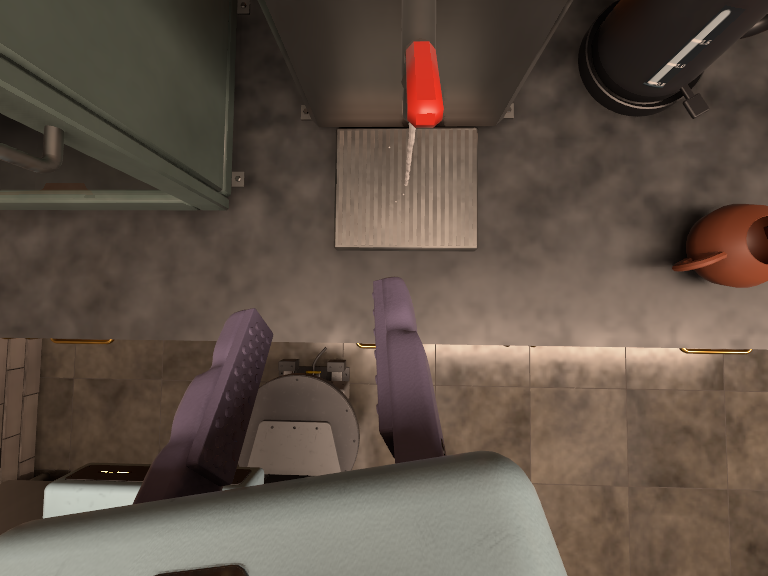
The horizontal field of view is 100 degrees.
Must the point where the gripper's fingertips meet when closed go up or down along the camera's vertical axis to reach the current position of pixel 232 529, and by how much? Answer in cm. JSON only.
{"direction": "down", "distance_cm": 3.6}

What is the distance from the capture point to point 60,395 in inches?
54.65

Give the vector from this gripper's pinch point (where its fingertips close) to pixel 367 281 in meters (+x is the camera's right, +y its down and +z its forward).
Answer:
(-0.023, -0.014, 0.387)

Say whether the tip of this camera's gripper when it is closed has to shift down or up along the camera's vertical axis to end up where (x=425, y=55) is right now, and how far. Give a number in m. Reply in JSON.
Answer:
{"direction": "up", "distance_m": 0.151}

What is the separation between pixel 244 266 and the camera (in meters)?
0.513

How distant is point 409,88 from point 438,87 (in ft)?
0.056

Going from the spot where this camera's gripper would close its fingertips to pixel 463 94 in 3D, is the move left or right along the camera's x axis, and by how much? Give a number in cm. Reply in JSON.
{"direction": "right", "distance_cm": 10.8}

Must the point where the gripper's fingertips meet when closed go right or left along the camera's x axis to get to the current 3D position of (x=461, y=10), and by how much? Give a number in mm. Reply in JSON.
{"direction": "right", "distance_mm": 76}

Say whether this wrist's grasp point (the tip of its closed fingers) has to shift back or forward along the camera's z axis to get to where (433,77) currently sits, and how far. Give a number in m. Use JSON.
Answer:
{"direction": "forward", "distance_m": 0.070}

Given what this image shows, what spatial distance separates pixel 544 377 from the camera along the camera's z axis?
1328 mm

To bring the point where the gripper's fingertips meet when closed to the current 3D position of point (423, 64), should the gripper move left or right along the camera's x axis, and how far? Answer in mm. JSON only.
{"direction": "right", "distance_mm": 27}

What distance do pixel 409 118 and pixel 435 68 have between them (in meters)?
0.047

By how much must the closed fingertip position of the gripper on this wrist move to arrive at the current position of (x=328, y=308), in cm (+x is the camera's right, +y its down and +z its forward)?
(-8.5, 2.9, 38.7)

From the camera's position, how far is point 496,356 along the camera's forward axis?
4.389ft

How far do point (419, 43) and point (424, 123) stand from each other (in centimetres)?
7.7

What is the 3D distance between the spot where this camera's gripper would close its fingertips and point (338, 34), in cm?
34.2

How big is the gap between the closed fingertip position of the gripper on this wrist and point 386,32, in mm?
337

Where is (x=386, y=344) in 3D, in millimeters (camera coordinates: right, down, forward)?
(1, 16, 90)

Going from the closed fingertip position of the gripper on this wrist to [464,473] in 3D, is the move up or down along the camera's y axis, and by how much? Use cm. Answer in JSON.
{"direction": "down", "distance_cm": 2.6}

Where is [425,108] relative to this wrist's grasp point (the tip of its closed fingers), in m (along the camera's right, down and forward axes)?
(0.026, -0.102, 0.057)
